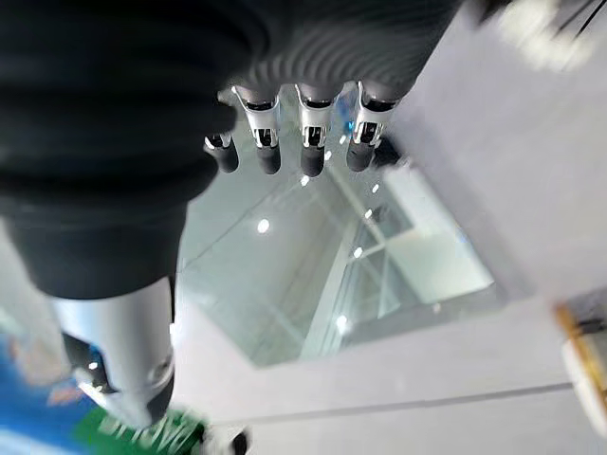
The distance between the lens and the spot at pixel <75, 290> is 90 millimetres.
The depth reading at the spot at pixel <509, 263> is 459 millimetres.
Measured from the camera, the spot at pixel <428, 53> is 93 millimetres away.
